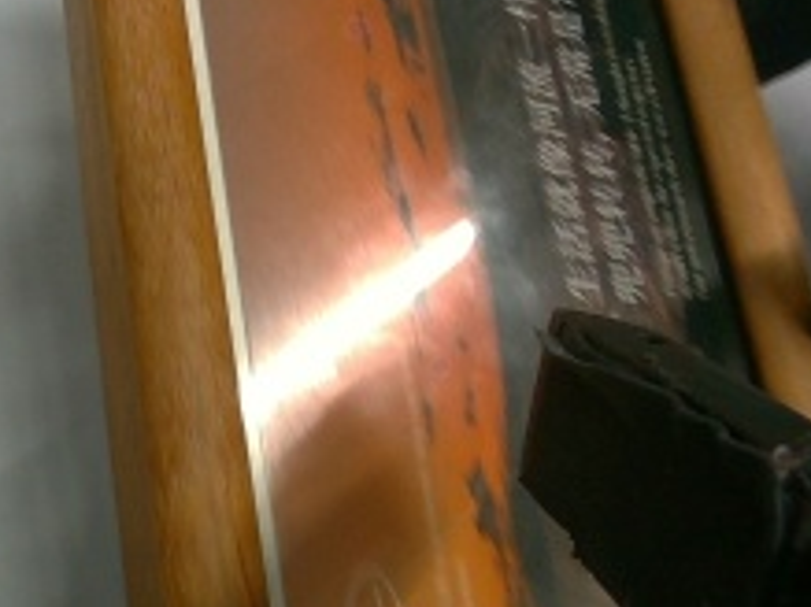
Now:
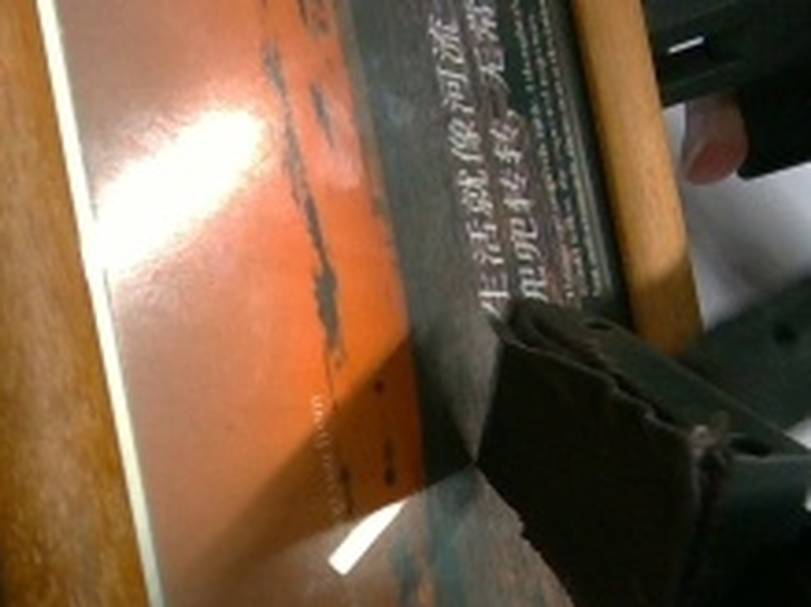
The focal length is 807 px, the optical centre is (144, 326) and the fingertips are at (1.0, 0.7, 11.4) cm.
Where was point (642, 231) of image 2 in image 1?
[750, 241]
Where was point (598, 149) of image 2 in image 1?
[703, 172]
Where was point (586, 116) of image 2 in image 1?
[691, 144]
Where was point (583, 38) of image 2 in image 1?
[685, 77]
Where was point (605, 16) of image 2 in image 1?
[706, 57]
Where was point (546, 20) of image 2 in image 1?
[646, 63]
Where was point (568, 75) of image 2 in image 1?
[672, 111]
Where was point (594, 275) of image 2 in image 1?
[698, 279]
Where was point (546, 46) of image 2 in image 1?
[644, 84]
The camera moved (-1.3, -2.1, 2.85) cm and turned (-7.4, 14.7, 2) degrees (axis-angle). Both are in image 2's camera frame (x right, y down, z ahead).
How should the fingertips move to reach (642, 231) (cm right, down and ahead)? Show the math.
In image 1: (750, 241)
Lens distortion: small
Corrected for the turn = (750, 241) rotated by (7.4, -14.7, -2) degrees = (478, 137)
Disparity in x = 478 - 642 = -164 px
Pixels from centre = 478 - 144 = 334 px
Depth = (focal length * move right - pixels from centre * move ahead) / disparity = (807 * (-1.3) - 334 * 2.85) / (-164) = (-1049.1 - 951.9) / (-164) = -2001 / (-164) = 12.2 cm
Right of the camera = (x - centre x) * depth / focal length = (642 - 144) * 12.2 / 807 = 7.5 cm
Down from the camera = (y - centre y) * depth / focal length = (231 - 326) * 12.2 / 807 = -1.4 cm
From the fingertips = (right, down, depth) - fingertips = (7.5, -1.4, 12.2) - (1.0, 0.7, 11.4) = (6.5, -2.1, 0.8) cm
Between the fingers? no
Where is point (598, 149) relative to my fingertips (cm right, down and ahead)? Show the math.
In image 1: (703, 172)
Lens distortion: small
Corrected for the turn = (703, 172) rotated by (7.4, -14.7, -2) degrees = (443, 73)
Disparity in x = 443 - 598 = -155 px
Pixels from centre = 443 - 144 = 299 px
Depth = (focal length * move right - pixels from centre * move ahead) / disparity = (807 * (-1.3) - 299 * 2.85) / (-155) = (-1049.1 - 852.15) / (-155) = -1901.25 / (-155) = 12.3 cm
Right of the camera = (x - centre x) * depth / focal length = (598 - 144) * 12.3 / 807 = 6.9 cm
Down from the camera = (y - centre y) * depth / focal length = (149 - 326) * 12.3 / 807 = -2.7 cm
From the fingertips = (right, down, depth) - fingertips = (6.9, -2.7, 12.3) - (1.0, 0.7, 11.4) = (5.9, -3.4, 0.9) cm
Between the fingers? no
